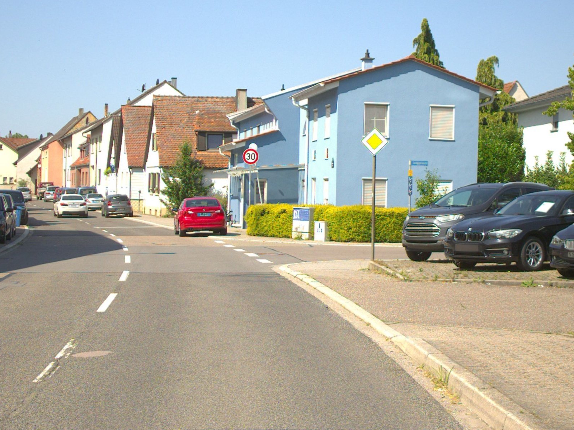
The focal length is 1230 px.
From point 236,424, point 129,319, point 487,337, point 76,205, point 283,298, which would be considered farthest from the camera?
point 76,205

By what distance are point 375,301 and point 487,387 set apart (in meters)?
8.02

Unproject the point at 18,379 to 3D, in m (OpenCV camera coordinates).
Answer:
(-2.22, 1.36, 10.15)

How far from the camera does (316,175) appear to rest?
50834 millimetres

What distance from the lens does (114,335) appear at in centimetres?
1318

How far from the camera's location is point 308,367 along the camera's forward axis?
35.3 ft

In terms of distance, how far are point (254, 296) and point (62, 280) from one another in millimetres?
4885

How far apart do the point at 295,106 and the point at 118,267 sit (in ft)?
102

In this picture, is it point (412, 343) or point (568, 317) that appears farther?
point (568, 317)

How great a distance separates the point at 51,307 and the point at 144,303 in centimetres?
131

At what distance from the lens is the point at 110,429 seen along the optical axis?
26.1 feet

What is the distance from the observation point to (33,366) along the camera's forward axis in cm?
1079

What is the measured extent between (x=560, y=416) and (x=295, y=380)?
9.19 feet

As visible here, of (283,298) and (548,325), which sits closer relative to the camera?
(548,325)

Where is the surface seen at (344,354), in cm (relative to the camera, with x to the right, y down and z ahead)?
(54, 131, 1161)

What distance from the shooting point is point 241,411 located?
8677 millimetres

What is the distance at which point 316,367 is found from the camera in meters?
10.8

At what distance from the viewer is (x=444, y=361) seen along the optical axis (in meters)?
10.2

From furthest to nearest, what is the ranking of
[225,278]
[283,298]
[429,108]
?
[429,108] → [225,278] → [283,298]

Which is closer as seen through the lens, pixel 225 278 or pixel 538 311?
pixel 538 311

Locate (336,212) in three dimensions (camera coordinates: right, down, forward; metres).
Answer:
(1.66, -0.07, 41.39)

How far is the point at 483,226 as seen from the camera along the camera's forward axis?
2181 centimetres

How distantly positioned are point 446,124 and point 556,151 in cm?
856
